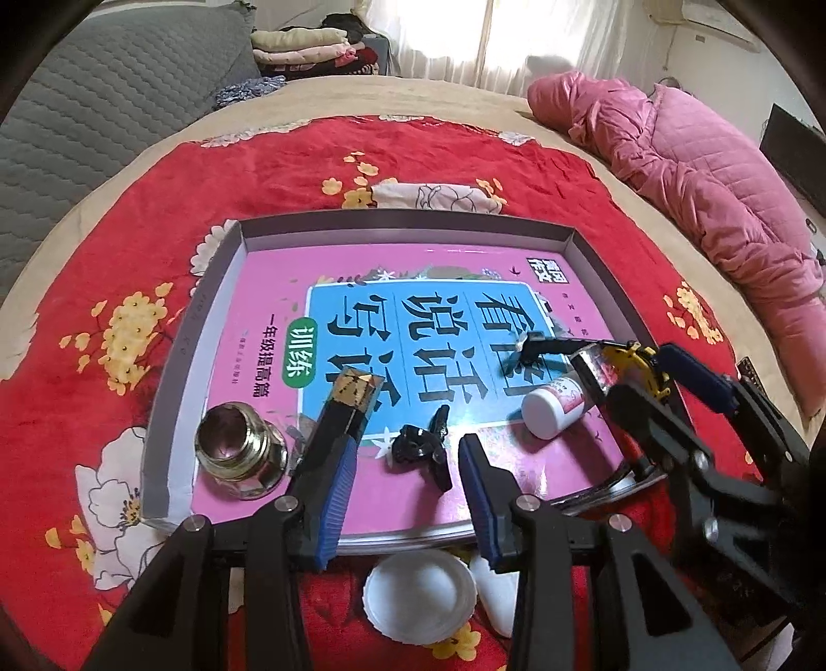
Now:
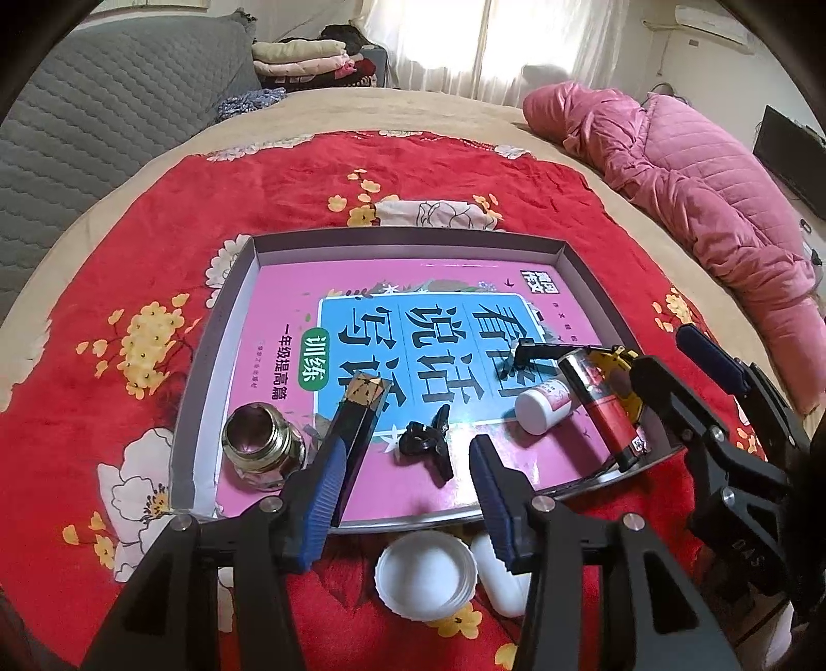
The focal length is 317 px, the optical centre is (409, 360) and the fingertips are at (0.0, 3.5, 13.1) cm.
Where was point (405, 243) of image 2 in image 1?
[403, 227]
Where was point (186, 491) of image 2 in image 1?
[160, 498]
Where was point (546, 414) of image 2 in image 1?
[557, 416]
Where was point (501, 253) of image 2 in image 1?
[506, 239]
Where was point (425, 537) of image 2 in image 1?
[419, 555]
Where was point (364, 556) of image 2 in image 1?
[353, 572]
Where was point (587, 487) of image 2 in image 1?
[598, 498]
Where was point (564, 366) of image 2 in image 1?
[577, 362]
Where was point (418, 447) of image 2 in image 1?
[413, 454]
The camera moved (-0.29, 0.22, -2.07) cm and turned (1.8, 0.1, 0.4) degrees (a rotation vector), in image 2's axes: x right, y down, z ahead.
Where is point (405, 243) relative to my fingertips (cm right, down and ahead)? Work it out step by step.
In image 1: (403, 227)
Lens distortion: small
With the camera's turn undone = (403, 227) rotated by (-1.8, -0.1, -0.4) degrees = (402, 239)
Disparity in y = 239 − 243 = -4 px, too small to triangulate
Depth by eye ≈ 26.7 cm
Right of the camera ≈ -0.4 cm
Down from the camera ≈ -10.3 cm
From the fingertips = (right, down, depth) − fingertips = (-0.4, -10.3, 26.7) − (0.0, 3.5, 13.1) = (-0.4, -13.8, 13.6) cm
Is that point where the fingertips would close? no
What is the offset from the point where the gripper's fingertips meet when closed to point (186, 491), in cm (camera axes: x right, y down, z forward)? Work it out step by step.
In image 1: (160, 498)
Lens distortion: too large to triangulate
Depth by eye ≈ 12.2 cm
Right of the camera ≈ -11.4 cm
Down from the camera ≈ 6.7 cm
From the fingertips = (right, down, depth) − fingertips = (-11.4, 6.7, 12.2) − (0.0, 3.5, 13.1) = (-11.4, 3.2, -0.9) cm
Is that point where the fingertips would close? no
